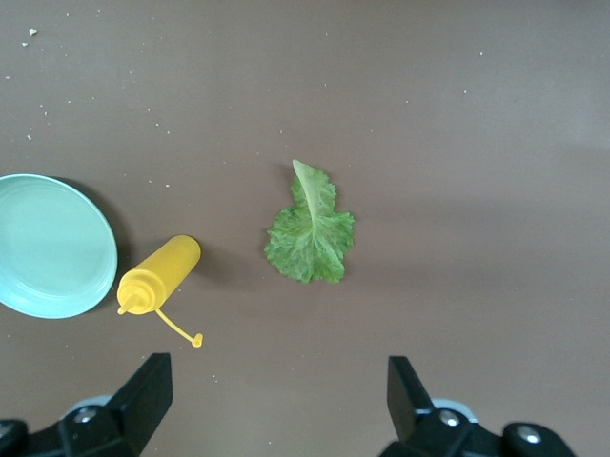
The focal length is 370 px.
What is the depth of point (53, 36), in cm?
43.1
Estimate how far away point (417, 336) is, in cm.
54.5
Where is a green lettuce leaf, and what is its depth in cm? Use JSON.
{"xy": [310, 235], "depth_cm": 47.9}
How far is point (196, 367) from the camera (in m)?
0.557
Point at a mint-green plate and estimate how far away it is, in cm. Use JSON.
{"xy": [58, 245], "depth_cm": 49.5}
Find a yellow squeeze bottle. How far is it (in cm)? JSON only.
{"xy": [145, 288], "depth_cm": 36.0}
